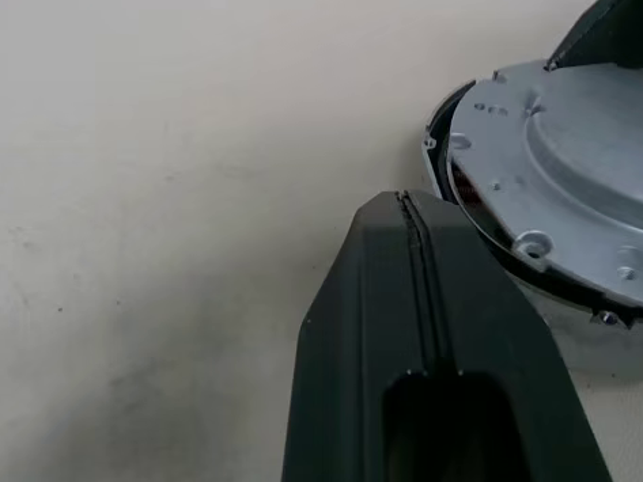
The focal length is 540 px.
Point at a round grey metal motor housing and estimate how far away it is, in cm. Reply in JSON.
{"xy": [608, 174], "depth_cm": 11.9}
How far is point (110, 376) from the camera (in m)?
0.127
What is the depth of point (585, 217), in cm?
11.6
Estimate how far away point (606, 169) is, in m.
0.120
